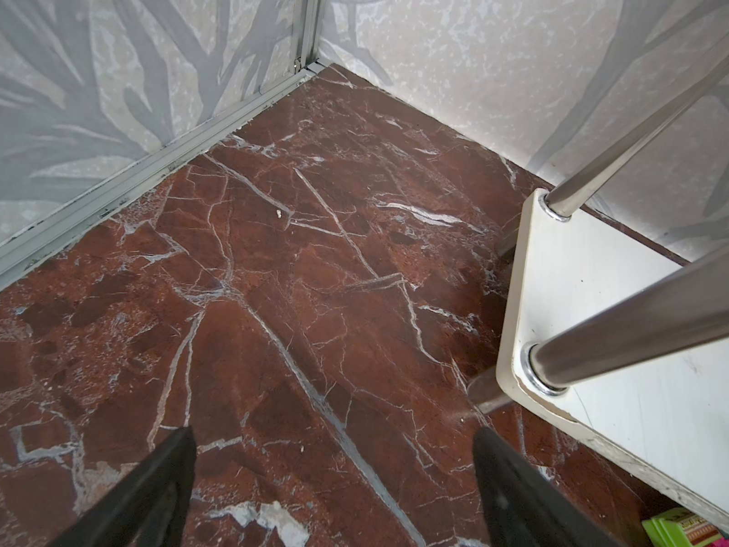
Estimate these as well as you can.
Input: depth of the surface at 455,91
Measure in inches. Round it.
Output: 18 inches
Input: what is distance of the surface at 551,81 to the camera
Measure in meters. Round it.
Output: 0.42 meters
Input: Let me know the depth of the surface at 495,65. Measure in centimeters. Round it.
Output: 43 centimeters
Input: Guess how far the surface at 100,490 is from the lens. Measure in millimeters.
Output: 147 millimeters
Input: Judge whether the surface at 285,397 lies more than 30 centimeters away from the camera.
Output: no
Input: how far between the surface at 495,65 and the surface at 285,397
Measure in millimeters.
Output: 464 millimeters
